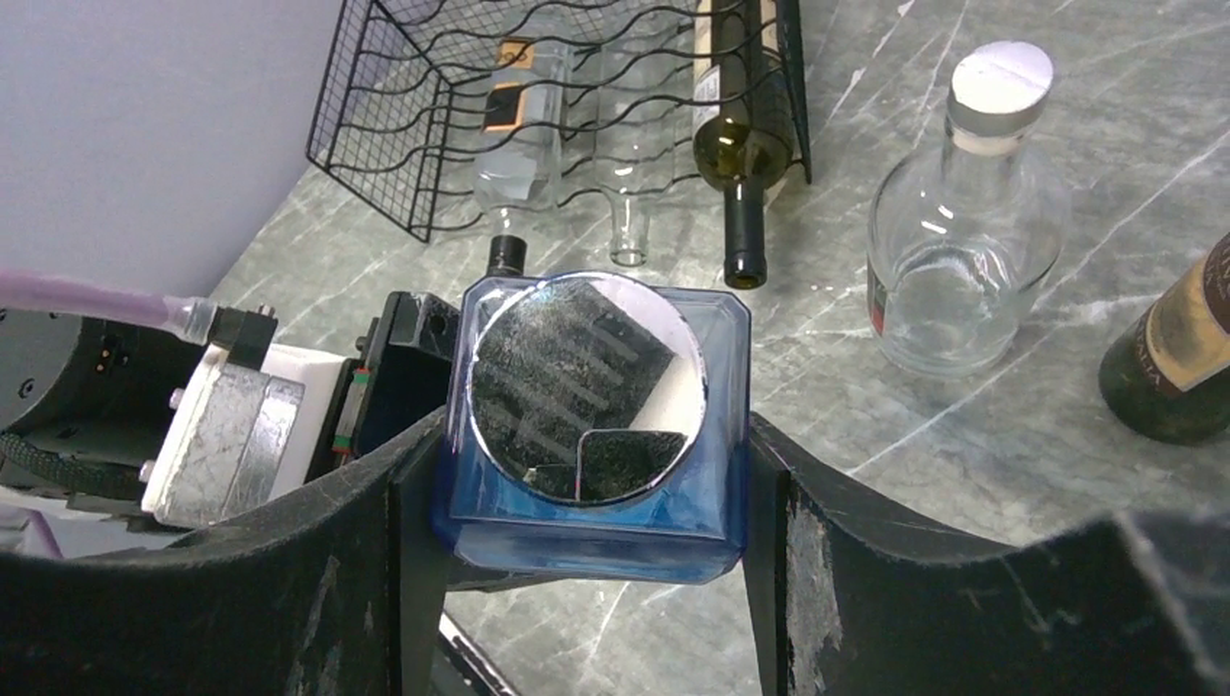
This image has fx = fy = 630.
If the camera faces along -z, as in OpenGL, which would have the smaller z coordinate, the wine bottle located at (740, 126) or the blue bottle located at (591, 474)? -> the wine bottle
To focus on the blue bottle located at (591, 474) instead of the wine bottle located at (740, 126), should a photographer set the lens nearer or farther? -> nearer
